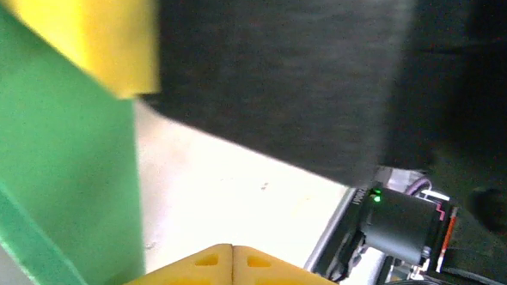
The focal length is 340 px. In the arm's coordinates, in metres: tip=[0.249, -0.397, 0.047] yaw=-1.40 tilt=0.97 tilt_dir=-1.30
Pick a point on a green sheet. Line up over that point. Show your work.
Green sheet: pixel (49, 175)
Spot straight below the gripper: (159, 226)
Offset right in the picture ≈ -0.033 m
Offset up in the picture ≈ 0.034 m
Picture right, in the arm's axes = (cos(yaw), sin(yaw)) = (cos(-1.40), sin(-1.40)) = (0.170, -0.985)
Picture up, in the arm's axes = (-sin(yaw), cos(yaw)) = (0.985, 0.170)
Move = offset right × picture right + offset up × picture up = -0.033 × (0.170, -0.985) + 0.034 × (0.985, 0.170) = (0.028, 0.038) m
Goal = tip + move = (0.249, -0.397) + (0.028, 0.038) = (0.277, -0.359) m
Distance to move = √(0.028² + 0.038²) = 0.047 m
Lined up to begin with (within 0.02 m)? 0.047 ≥ 0.02, so no
